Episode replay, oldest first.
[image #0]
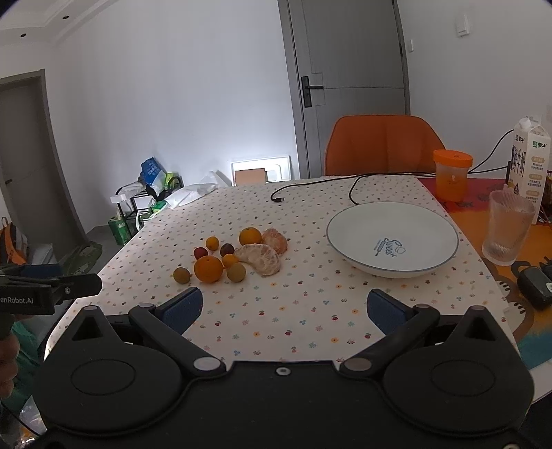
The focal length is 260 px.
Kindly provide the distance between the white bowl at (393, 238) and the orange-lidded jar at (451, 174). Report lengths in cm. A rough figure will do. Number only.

25

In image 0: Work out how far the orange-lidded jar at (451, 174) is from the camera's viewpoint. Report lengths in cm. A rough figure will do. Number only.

48

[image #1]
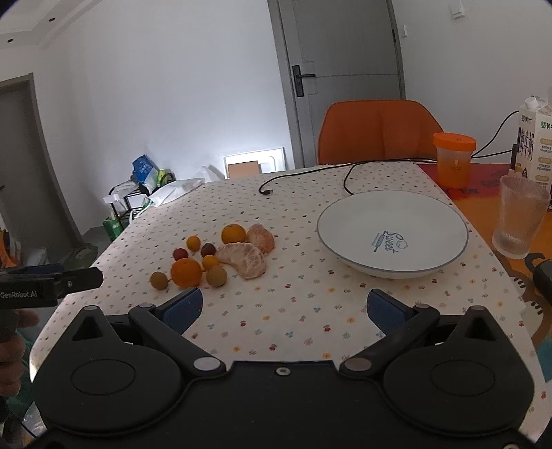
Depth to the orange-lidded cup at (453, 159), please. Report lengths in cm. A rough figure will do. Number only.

43

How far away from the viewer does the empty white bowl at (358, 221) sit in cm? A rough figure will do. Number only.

38

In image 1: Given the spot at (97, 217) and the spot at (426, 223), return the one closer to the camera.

spot at (426, 223)

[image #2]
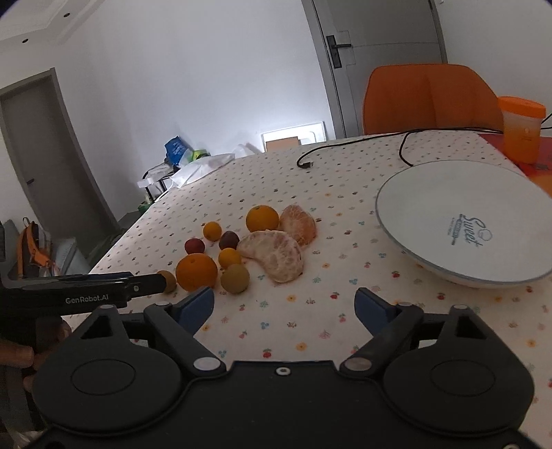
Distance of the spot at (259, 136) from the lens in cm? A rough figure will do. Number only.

181

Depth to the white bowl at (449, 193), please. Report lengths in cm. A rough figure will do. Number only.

25

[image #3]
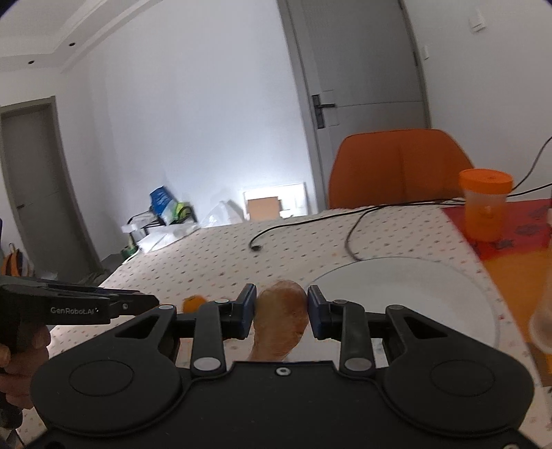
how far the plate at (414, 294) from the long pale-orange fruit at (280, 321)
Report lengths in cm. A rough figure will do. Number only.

21

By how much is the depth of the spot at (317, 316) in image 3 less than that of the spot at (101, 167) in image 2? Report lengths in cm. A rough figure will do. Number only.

212

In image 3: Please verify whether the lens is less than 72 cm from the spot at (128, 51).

nope

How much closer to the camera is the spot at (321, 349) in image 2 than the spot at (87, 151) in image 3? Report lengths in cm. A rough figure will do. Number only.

180

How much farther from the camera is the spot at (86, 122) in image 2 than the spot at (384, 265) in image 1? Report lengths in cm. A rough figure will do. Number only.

161

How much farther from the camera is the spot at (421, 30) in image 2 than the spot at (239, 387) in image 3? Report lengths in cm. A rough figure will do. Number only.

106

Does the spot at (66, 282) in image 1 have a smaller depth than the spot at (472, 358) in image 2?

nope

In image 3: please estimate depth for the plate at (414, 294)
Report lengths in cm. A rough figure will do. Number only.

26

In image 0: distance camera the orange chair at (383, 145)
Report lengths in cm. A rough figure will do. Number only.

87

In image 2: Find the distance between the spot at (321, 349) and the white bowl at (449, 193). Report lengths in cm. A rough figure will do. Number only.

23

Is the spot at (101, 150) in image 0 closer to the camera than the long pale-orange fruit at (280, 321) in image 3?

nope

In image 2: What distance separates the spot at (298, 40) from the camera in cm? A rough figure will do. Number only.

135

